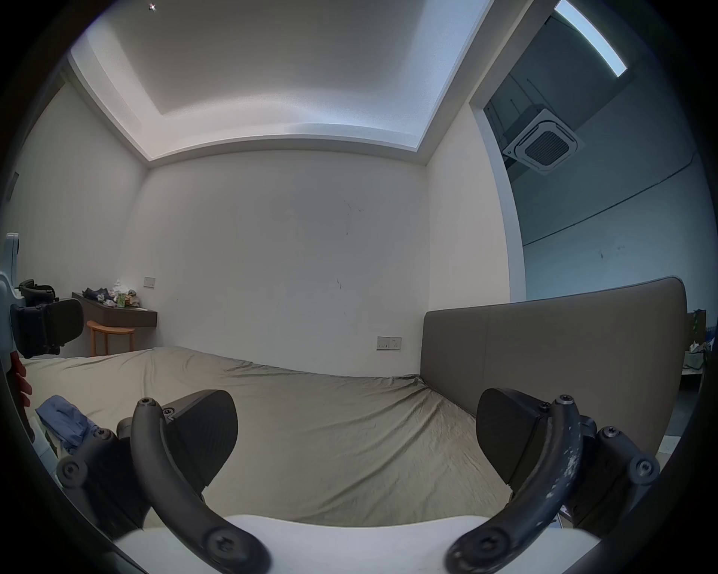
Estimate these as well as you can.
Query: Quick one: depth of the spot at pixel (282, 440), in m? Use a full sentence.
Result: The distance between the lens and the spot at pixel (282, 440) is 0.541 meters.
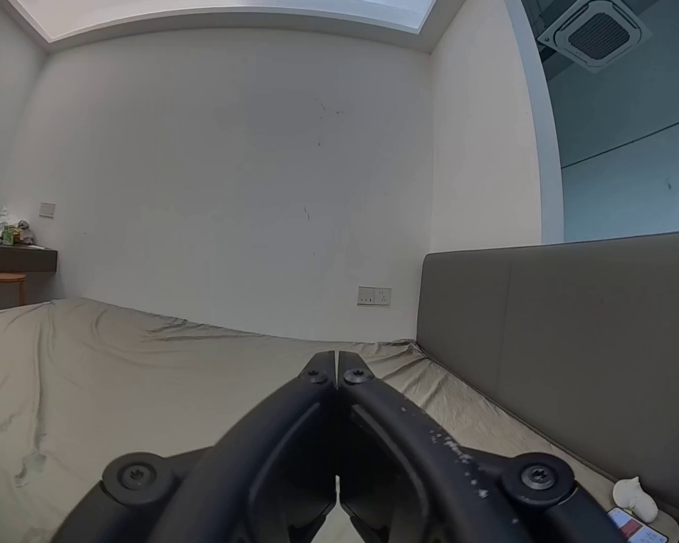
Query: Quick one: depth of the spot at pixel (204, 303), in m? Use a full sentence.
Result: The distance between the lens and the spot at pixel (204, 303) is 1.436 meters.
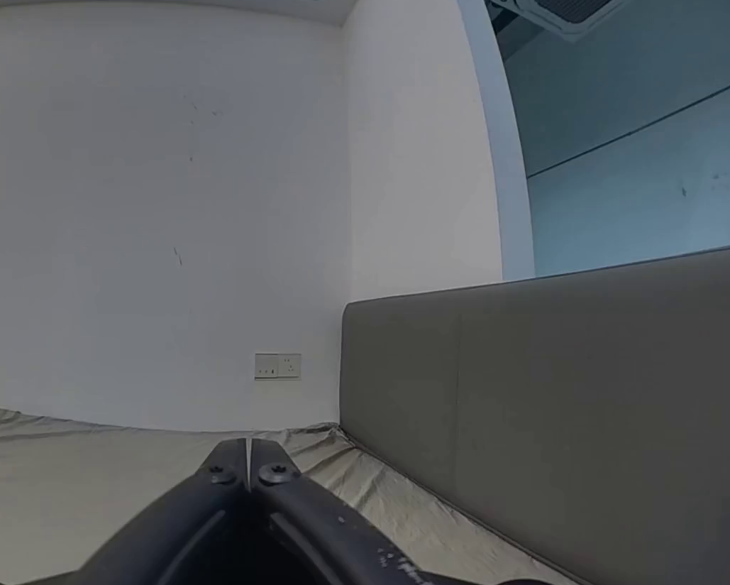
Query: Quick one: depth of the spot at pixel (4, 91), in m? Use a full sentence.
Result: The distance between the lens and the spot at pixel (4, 91) is 1.048 meters.
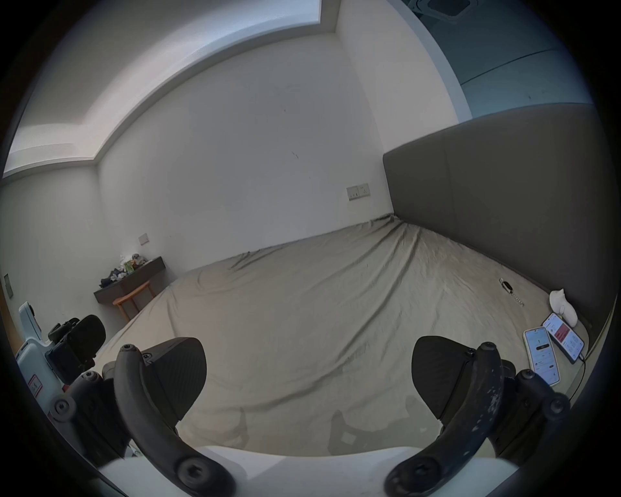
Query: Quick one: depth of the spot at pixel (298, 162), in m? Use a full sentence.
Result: The distance between the lens and the spot at pixel (298, 162) is 1.292 meters.
